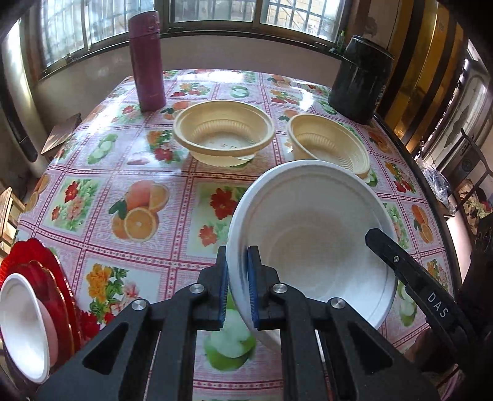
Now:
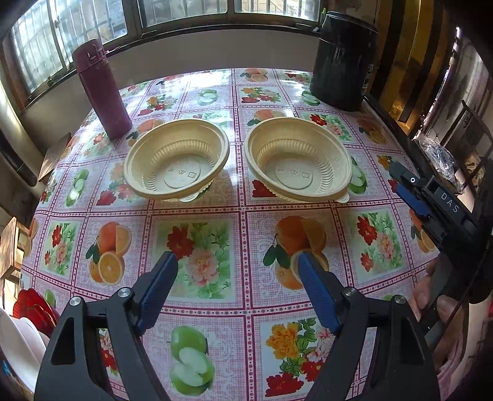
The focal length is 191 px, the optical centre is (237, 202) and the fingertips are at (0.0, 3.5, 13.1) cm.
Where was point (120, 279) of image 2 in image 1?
[151, 235]
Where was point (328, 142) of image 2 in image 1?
[350, 142]
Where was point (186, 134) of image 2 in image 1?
[230, 114]
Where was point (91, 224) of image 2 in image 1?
[119, 181]
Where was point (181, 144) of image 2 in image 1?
[223, 122]
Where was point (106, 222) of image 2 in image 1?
[138, 179]
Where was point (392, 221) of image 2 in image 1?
[398, 212]
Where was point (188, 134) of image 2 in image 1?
[231, 115]
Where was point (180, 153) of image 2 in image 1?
[220, 130]
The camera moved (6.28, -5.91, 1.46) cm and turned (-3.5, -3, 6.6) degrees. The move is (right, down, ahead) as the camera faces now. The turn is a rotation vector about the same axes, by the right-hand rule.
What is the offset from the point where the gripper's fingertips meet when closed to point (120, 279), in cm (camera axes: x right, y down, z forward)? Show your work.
In image 1: (151, 235)
Lens distortion: too large to triangulate
Depth ~ 18.8 cm
Right of the camera ~ -14.4 cm
Down from the camera ~ 9.3 cm
Offset = (right, down, depth) - fingertips = (-14.4, 9.3, 18.8) - (0.0, 3.5, 13.1) = (-14.4, 5.8, 5.7) cm
Between the fingers? no
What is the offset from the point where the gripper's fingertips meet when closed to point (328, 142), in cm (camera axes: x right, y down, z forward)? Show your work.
In image 1: (350, 142)
Lens distortion: too large to triangulate
Depth ~ 24.6 cm
Right of the camera ~ 13.3 cm
Down from the camera ~ -8.8 cm
Offset = (right, down, depth) - fingertips = (13.3, -8.8, 24.6) - (0.0, 3.5, 13.1) = (13.3, -12.3, 11.5) cm
Between the fingers? no
